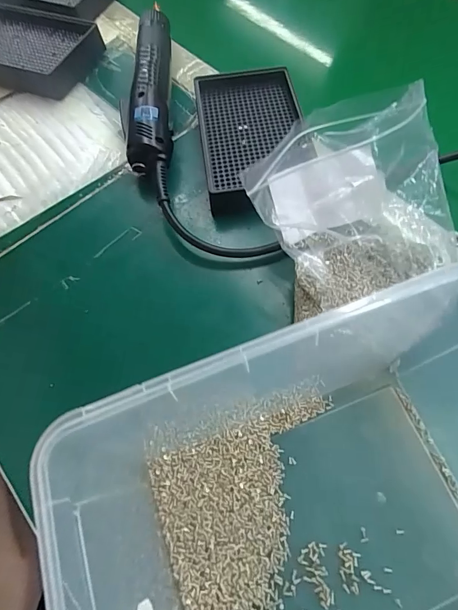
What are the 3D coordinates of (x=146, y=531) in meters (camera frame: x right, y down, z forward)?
(-0.043, 0.116, 0.228)

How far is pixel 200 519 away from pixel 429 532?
125 mm

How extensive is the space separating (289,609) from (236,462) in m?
0.072

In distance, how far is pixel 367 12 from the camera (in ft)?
2.466

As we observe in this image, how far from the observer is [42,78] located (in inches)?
14.43

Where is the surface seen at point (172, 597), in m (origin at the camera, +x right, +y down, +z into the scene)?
(-0.027, 0.144, 0.222)

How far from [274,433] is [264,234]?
154 mm

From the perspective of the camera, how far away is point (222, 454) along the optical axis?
242 mm

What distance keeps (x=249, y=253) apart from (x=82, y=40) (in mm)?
307

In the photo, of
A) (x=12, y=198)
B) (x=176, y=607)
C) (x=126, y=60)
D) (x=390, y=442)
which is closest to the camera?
(x=176, y=607)

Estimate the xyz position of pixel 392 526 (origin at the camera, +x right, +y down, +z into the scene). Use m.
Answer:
(0.091, 0.119, 0.234)

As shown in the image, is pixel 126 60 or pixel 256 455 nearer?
pixel 256 455

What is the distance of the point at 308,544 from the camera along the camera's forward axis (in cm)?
23.3

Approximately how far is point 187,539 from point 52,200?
27.1cm

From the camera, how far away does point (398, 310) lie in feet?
0.802

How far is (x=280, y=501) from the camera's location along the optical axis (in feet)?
0.789

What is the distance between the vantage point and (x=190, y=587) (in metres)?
0.223

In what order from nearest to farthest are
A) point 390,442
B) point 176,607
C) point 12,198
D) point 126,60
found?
1. point 176,607
2. point 390,442
3. point 12,198
4. point 126,60

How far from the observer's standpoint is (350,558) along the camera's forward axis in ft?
0.754

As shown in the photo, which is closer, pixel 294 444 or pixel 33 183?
pixel 294 444

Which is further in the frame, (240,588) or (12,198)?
(12,198)

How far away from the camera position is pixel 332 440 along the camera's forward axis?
0.825ft

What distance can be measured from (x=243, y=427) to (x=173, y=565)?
0.244ft
